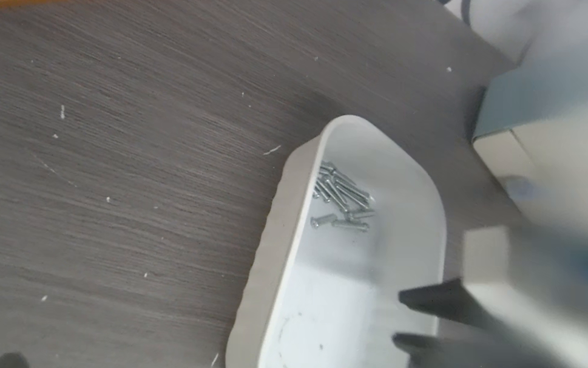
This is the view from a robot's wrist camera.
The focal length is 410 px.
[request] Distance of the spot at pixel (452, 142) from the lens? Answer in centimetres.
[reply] About 58.2cm.
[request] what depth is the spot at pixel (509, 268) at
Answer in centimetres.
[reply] About 21.6cm.
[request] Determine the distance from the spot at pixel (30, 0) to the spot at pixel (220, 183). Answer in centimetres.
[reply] About 19.7cm.
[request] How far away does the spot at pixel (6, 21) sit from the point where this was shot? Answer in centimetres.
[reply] About 24.6cm.
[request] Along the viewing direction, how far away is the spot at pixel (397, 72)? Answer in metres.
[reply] About 0.540m.
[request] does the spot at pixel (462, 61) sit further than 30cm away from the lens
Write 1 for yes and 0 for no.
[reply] 1
